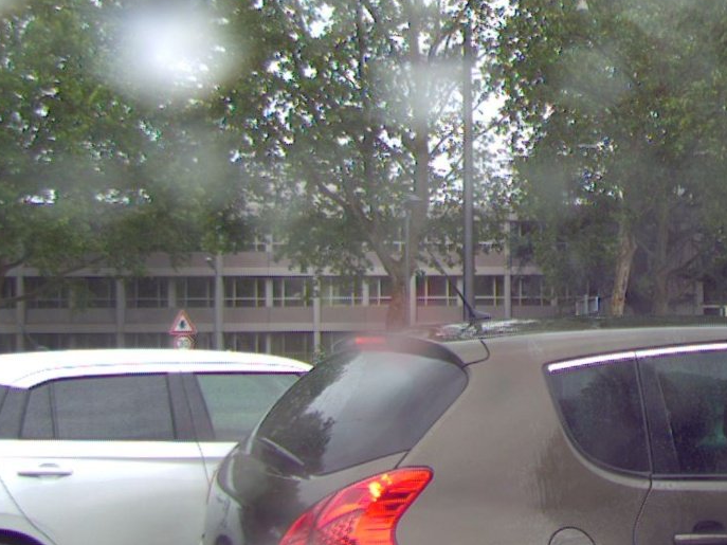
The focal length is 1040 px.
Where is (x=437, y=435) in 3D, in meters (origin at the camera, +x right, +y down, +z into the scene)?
(0.19, 0.41, 2.70)

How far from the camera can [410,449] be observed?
2.70 m

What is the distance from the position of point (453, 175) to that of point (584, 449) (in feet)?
120

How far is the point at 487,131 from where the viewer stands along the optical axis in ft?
136

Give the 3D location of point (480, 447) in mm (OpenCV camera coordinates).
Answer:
(311, 440, 2722)

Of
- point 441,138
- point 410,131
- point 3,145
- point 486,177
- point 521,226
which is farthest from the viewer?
point 521,226

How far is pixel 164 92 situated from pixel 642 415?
1478 inches

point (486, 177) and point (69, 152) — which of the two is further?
point (69, 152)

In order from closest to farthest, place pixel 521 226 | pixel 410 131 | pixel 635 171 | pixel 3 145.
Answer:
pixel 635 171
pixel 410 131
pixel 3 145
pixel 521 226

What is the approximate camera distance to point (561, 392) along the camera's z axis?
9.23 feet

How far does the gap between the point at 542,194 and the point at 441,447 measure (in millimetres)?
42618

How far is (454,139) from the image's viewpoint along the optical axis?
135 ft

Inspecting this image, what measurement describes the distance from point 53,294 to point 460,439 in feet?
211

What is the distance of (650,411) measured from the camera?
2900 mm

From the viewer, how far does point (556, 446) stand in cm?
276

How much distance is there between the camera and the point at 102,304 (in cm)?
6394

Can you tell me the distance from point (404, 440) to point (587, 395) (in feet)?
1.74

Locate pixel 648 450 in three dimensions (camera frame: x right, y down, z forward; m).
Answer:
(0.79, 0.48, 2.80)

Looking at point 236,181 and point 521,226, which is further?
point 521,226

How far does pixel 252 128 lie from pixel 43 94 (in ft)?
63.6

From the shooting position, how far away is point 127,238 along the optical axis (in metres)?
54.7

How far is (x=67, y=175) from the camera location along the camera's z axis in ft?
165

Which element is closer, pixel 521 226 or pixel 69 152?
pixel 69 152
